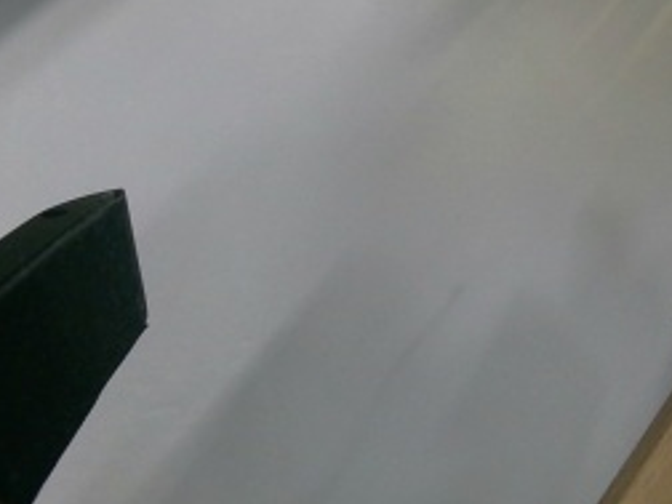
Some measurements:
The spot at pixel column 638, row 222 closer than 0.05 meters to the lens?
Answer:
nope
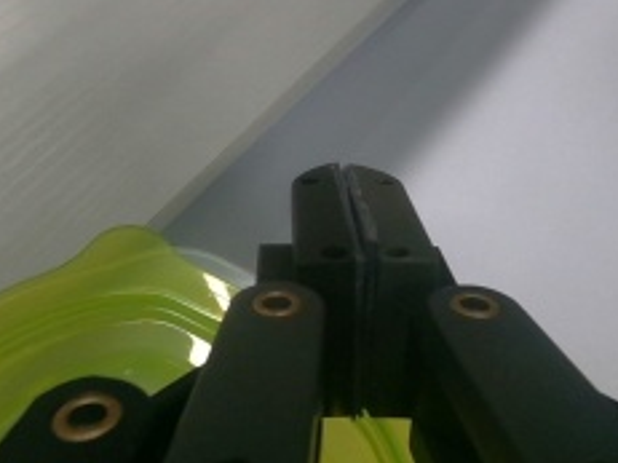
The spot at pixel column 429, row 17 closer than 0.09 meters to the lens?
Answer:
nope
